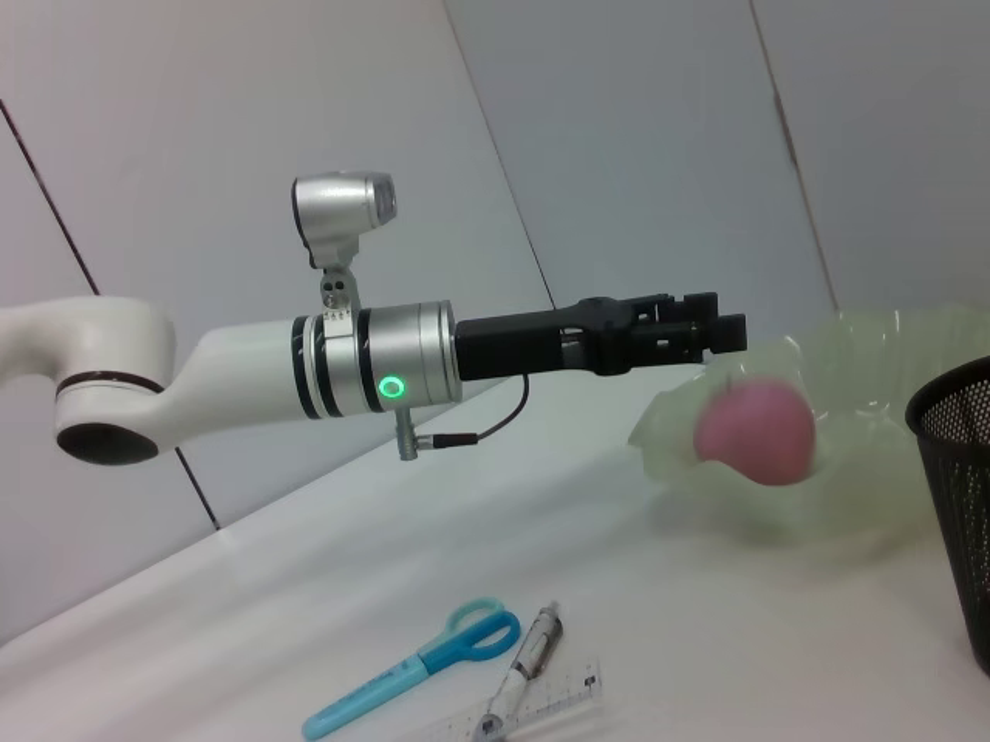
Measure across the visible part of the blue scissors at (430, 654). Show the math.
Actual size ≈ 10.8 cm
Endpoints: (327, 706), (513, 613)
Size in the image = √((513 − 327)² + (706 − 613)²) = 208 px
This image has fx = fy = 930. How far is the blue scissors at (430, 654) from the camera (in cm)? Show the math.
Distance from the camera = focal length × actual size ÷ size in the image = 930 × 10.8 ÷ 208 = 48.3 cm
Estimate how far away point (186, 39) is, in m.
0.818
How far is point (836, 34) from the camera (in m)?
0.547
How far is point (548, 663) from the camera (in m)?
0.469
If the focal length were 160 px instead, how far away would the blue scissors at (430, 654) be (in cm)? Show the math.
Distance from the camera = focal length × actual size ÷ size in the image = 160 × 10.8 ÷ 208 = 8.3 cm
